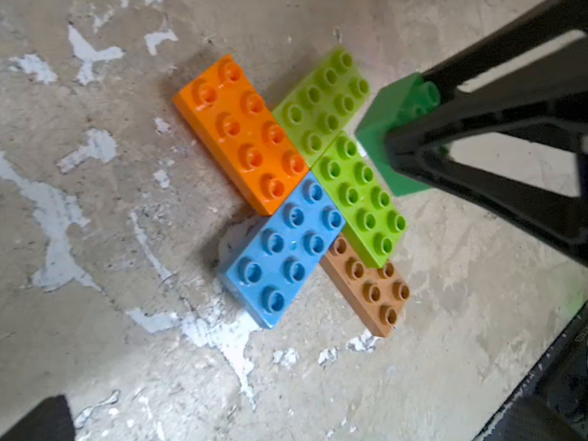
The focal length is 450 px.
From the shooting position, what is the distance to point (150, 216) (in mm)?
187

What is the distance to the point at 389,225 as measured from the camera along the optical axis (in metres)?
0.241

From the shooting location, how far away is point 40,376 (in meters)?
0.161

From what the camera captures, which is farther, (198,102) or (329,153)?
(329,153)

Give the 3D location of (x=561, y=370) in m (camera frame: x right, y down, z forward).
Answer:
(0.207, 0.107, 0.360)

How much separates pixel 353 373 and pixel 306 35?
0.175m

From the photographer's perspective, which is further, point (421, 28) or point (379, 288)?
point (421, 28)

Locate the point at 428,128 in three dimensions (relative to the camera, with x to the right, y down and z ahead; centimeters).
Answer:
(4.3, -2.8, 14.1)

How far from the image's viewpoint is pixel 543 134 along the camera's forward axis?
5.26 inches

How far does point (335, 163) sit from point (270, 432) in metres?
0.120

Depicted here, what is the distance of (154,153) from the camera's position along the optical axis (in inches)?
7.46

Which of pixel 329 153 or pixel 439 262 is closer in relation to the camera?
pixel 329 153

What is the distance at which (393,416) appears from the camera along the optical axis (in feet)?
0.856

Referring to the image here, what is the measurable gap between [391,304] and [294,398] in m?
0.070

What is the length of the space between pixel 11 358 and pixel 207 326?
7.2cm

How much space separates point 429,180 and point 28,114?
147mm

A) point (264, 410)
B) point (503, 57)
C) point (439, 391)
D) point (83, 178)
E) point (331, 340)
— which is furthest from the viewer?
point (439, 391)

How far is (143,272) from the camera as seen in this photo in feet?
0.603

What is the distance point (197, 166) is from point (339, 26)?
0.418 ft

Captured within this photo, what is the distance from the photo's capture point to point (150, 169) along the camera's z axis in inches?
7.40

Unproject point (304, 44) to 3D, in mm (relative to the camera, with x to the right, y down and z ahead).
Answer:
(6, -94, 244)

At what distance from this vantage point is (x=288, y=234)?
20.3cm

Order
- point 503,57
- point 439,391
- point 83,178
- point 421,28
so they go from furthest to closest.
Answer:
point 421,28 → point 439,391 → point 83,178 → point 503,57
